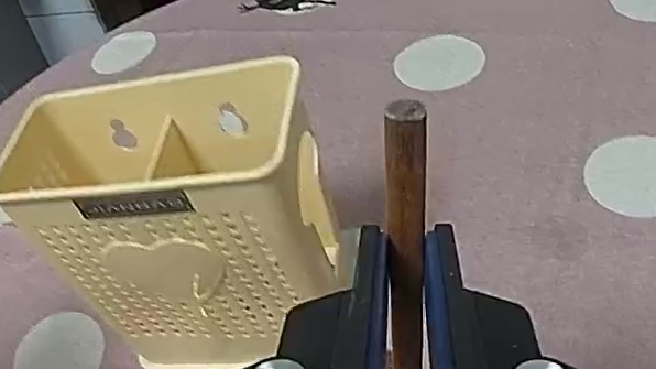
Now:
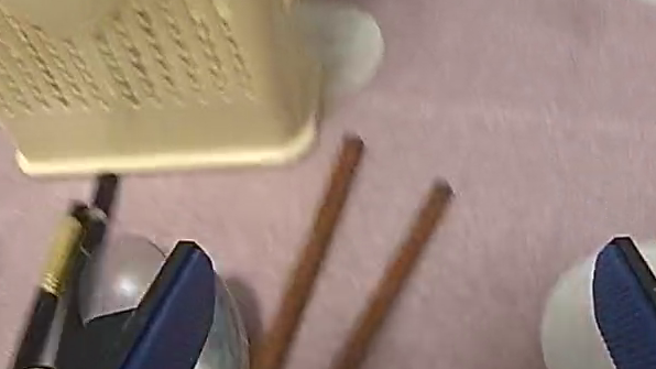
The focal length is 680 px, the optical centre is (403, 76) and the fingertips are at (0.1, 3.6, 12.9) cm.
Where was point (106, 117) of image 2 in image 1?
[207, 341]
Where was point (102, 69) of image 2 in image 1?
[205, 317]
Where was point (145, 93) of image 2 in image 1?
[236, 330]
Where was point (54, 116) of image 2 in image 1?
[168, 338]
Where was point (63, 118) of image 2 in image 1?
[175, 339]
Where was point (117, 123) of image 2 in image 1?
[215, 345]
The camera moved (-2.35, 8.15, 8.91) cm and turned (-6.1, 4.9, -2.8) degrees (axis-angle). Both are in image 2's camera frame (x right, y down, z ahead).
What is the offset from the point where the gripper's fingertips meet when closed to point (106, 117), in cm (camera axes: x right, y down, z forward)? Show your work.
Match in image 1: (207, 341)
Lens distortion: too large to triangulate
Estimated depth: about 23.5 cm
Right of the camera: about -11.1 cm
Down from the camera: about 1.5 cm
From the fingertips = (right, down, depth) - fingertips = (-11.1, 1.5, 23.5) - (0.1, 3.6, 12.9) = (-11.2, -2.1, 10.6) cm
Would closing now pinch that exact spot? no
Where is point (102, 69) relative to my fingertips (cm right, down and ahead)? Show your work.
Match in image 1: (205, 317)
Lens distortion: too large to triangulate
Estimated depth: about 21.7 cm
Right of the camera: about -10.3 cm
Down from the camera: about -0.2 cm
From the fingertips = (right, down, depth) - fingertips = (-10.3, -0.2, 21.7) - (0.1, 3.6, 12.9) = (-10.4, -3.8, 8.8) cm
Would closing now pinch that exact spot? no
